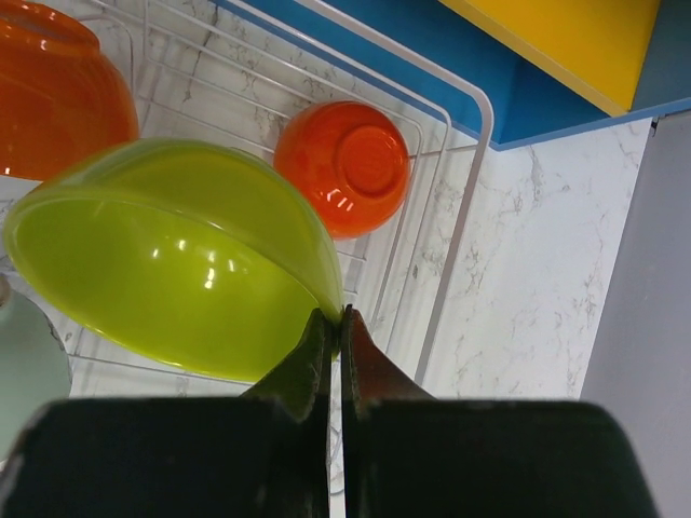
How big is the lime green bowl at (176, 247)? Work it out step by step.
Real span ≈ 9.1 cm
Opposite edges: (27, 196), (341, 304)
Apparent span = √((341 − 27)² + (304 − 196)²) = 332 px
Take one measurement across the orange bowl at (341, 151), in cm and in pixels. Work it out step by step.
Real span ≈ 10.0 cm
Opposite edges: (304, 110), (391, 215)
Apparent span = √((391 − 304)² + (215 − 110)²) = 136 px
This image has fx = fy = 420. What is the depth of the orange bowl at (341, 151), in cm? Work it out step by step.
Distance = focal length × real span ÷ apparent span = 420 × 10.0 ÷ 136 = 30.9 cm
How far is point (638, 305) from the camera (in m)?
0.543
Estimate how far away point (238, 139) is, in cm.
33.5
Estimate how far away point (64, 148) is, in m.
0.199
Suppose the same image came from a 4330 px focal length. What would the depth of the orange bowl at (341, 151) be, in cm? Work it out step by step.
Distance = focal length × real span ÷ apparent span = 4330 × 10.0 ÷ 136 = 318.4 cm
